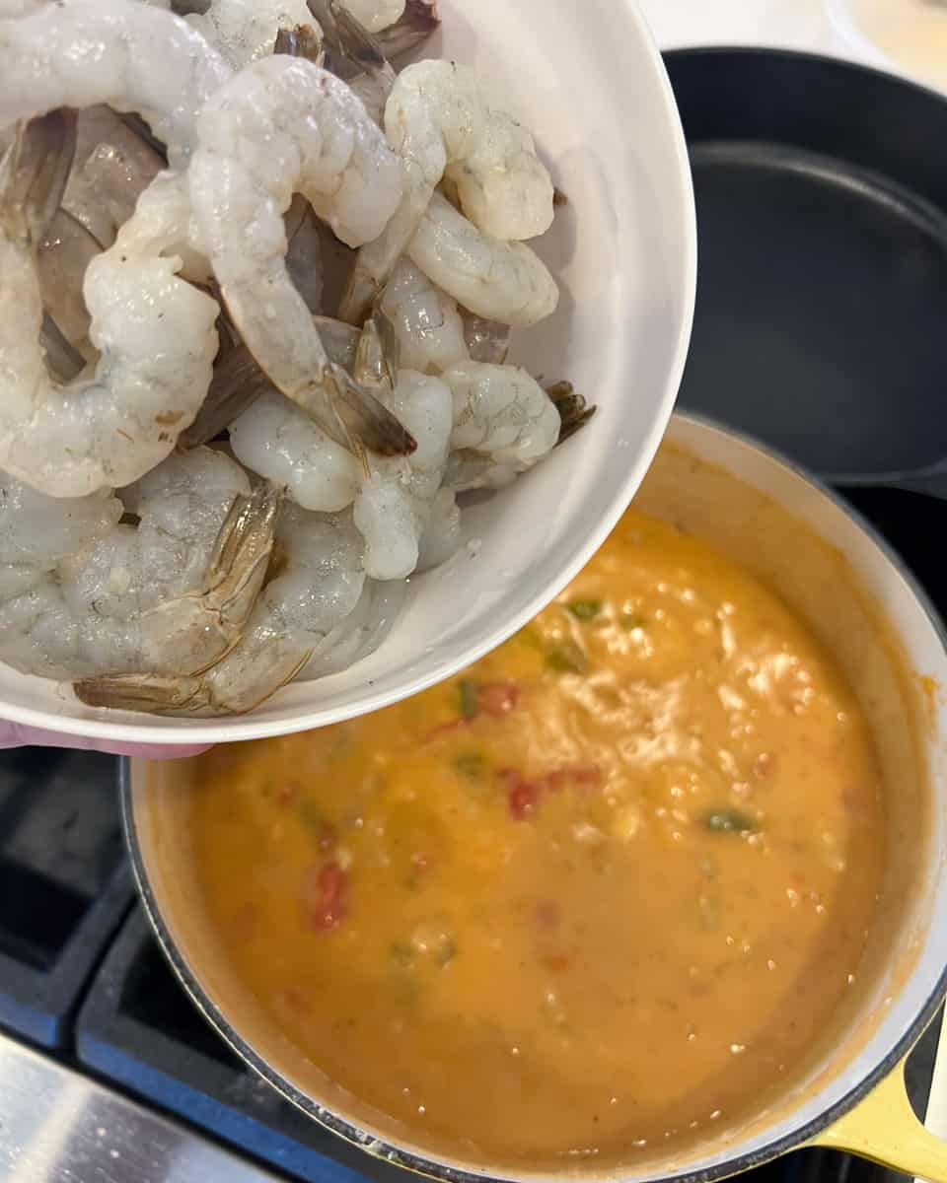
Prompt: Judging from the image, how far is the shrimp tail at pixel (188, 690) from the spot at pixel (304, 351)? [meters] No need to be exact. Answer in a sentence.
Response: The distance separating the shrimp tail at pixel (188, 690) and the spot at pixel (304, 351) is roughly 0.08 meters.

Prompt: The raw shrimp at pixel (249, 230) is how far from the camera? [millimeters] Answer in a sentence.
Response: Relative to the camera, the raw shrimp at pixel (249, 230) sits at a depth of 273 millimeters.

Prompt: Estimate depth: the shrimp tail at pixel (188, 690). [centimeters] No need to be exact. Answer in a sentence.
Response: The camera is separated from the shrimp tail at pixel (188, 690) by 31 centimeters.

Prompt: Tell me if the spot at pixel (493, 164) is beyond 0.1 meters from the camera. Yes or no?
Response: Yes.

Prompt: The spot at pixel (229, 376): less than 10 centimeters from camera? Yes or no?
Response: No.

